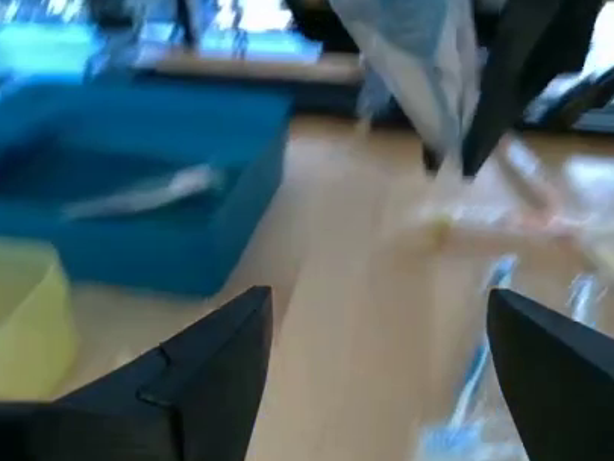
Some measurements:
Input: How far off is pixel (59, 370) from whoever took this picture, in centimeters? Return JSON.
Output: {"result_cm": 28.6}
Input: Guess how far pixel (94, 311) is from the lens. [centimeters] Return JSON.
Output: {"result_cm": 33.0}
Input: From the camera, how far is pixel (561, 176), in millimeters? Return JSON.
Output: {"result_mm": 429}
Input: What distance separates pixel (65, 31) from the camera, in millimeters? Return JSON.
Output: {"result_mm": 3420}
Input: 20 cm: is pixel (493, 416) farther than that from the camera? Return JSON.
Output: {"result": true}
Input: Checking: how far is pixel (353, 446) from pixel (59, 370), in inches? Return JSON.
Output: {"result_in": 6.7}
